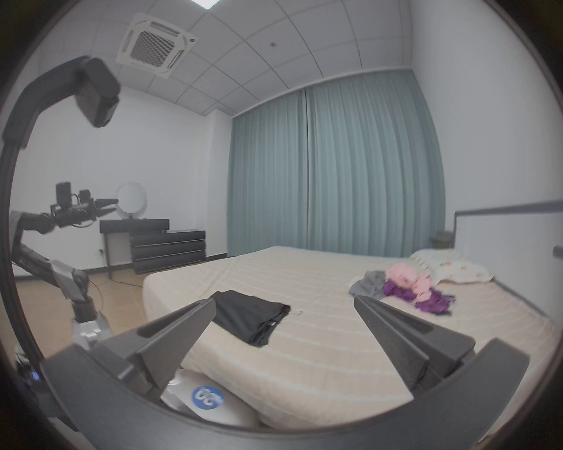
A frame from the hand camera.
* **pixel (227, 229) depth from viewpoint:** 9.3 feet
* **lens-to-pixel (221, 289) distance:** 2.3 feet
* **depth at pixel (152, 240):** 5.8 feet
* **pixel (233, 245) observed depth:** 9.1 feet
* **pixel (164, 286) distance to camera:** 2.0 feet
